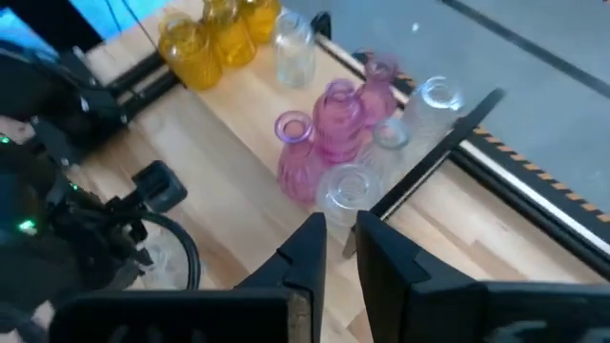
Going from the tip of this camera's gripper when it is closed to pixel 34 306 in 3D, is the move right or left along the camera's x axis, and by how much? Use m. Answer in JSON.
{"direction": "left", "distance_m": 0.175}

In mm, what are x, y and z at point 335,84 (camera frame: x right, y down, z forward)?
(24, -90, 320)

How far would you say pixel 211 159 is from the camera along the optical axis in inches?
19.02

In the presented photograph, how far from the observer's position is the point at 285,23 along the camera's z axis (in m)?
0.399

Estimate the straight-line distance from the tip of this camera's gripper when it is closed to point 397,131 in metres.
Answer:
0.224

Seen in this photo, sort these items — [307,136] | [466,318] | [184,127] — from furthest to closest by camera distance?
[184,127] → [307,136] → [466,318]

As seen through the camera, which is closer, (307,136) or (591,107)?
(307,136)

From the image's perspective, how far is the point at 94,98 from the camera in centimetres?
49.4

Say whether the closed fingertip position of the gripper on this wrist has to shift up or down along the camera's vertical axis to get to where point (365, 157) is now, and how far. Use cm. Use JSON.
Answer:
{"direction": "up", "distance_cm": 3.4}

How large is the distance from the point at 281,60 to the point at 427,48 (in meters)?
1.456

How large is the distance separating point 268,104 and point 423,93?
0.787ft

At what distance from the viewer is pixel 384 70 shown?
33.9 cm

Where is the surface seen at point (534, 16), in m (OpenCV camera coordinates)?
(1.220, -0.849, 1.675)

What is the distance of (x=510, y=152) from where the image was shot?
4.488ft

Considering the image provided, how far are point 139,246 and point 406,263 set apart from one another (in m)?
0.308

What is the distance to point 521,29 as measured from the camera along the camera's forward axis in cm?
164.8

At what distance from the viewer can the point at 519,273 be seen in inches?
15.63

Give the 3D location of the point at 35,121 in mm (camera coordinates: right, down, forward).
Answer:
(-442, -80, 490)

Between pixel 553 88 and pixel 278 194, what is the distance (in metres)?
1.669

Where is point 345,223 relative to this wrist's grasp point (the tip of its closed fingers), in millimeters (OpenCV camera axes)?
(24, 33, 201)

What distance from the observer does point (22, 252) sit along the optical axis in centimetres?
16.3

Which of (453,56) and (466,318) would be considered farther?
(453,56)

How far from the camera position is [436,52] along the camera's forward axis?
1.616 metres

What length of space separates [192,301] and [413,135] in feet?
1.094

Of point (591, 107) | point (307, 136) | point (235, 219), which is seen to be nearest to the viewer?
point (307, 136)

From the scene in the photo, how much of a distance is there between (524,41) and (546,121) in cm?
49.0

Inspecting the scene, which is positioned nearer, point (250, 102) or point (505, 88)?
point (250, 102)
